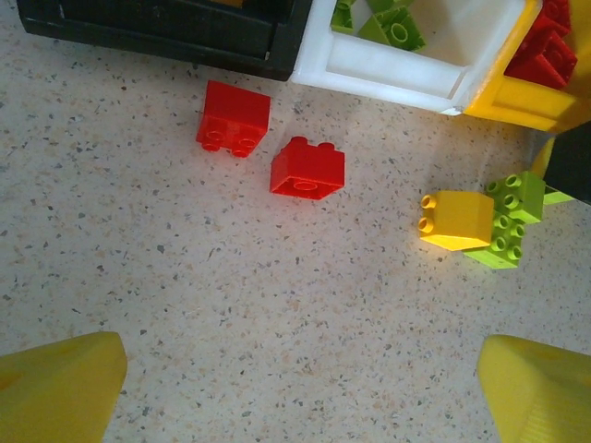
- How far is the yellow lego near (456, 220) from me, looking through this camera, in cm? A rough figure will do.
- 22 centimeters
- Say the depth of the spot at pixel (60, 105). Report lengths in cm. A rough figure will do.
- 17 centimeters
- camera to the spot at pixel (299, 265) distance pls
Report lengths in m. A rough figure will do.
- 0.20 meters
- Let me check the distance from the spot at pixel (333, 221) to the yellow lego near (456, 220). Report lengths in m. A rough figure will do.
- 0.08 meters
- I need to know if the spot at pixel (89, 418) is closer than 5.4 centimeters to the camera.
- no
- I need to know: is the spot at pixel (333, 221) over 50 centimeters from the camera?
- no
